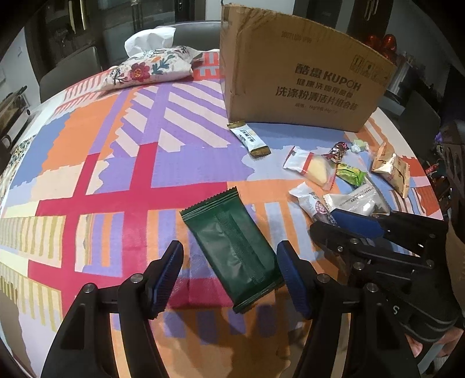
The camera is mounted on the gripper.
Q: Would you say the dark green packet near <239, 255> is wider than 0.07 meters?
A: Nope
Q: Which one is farther, camera-wise: the floral tissue pouch or the cardboard box?
A: The floral tissue pouch
Q: Can you measure the floral tissue pouch near <162, 64> to the cardboard box near <286, 68>?
A: 0.235 meters
